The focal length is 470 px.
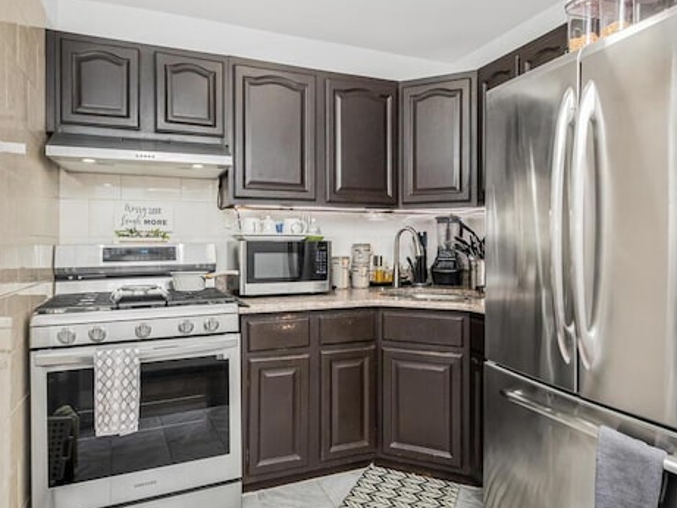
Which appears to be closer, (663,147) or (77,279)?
(663,147)

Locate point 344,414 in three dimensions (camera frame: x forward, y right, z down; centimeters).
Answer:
(247, 3, 85)

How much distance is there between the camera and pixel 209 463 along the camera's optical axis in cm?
207

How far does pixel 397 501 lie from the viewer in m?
2.25

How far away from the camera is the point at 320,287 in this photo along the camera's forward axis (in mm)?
2687

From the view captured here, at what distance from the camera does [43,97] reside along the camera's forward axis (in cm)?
211

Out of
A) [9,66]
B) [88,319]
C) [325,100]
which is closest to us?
[9,66]

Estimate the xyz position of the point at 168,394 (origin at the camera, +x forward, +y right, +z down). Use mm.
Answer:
(2009, -741, 608)

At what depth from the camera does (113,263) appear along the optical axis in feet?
8.12

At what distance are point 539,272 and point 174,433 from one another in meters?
1.62

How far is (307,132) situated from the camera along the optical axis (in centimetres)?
267

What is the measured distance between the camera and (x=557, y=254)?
1.47 m

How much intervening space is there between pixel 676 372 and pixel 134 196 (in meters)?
2.52

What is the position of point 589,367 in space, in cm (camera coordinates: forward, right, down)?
(139, 73, 33)

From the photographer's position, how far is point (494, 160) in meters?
1.81

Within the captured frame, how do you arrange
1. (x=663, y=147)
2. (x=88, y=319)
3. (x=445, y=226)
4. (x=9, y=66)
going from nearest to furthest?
(x=663, y=147), (x=9, y=66), (x=88, y=319), (x=445, y=226)

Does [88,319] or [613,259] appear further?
[88,319]

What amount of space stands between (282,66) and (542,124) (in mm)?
1553

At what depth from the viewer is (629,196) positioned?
1.27 meters

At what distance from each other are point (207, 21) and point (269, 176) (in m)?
1.08

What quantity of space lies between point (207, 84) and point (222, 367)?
147cm

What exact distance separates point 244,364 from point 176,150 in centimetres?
110

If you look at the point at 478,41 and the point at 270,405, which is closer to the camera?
the point at 270,405
